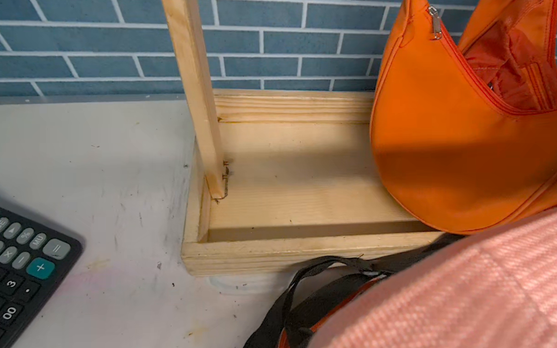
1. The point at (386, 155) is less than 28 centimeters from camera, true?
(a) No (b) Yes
a
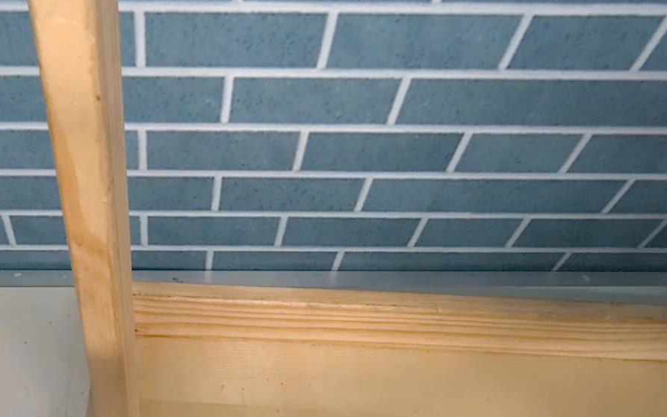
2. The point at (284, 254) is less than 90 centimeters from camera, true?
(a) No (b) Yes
b
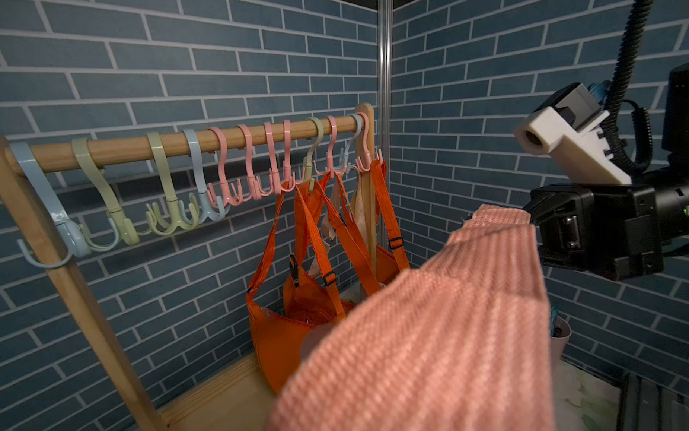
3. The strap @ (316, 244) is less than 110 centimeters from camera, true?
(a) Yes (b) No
a
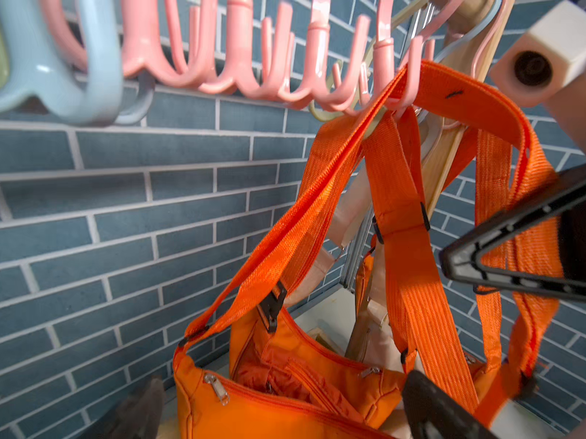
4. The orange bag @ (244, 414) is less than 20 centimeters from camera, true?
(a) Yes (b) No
b
